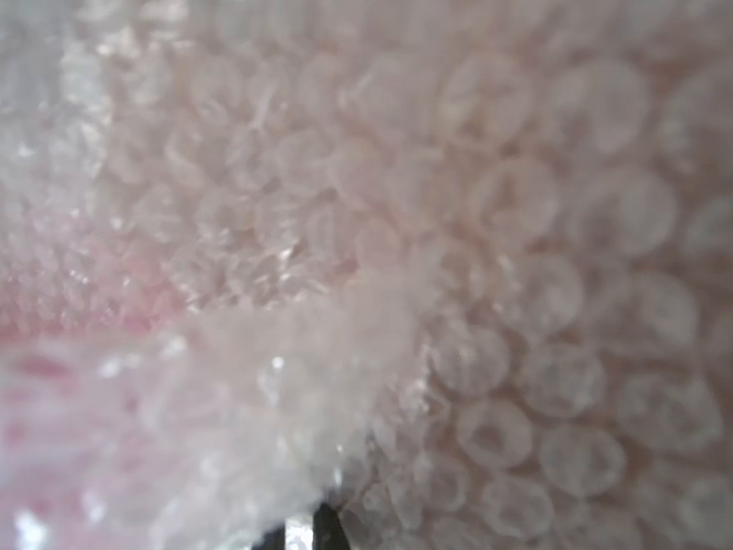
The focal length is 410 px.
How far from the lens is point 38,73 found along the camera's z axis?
64mm

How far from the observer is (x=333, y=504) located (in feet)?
0.288

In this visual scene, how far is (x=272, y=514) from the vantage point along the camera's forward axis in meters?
0.084

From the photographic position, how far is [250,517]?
8.2cm

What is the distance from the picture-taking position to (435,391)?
75 millimetres

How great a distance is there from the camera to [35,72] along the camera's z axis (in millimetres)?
64

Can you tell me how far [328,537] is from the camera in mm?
79

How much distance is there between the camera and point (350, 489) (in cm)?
8.5

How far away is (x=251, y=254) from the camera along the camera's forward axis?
78 millimetres
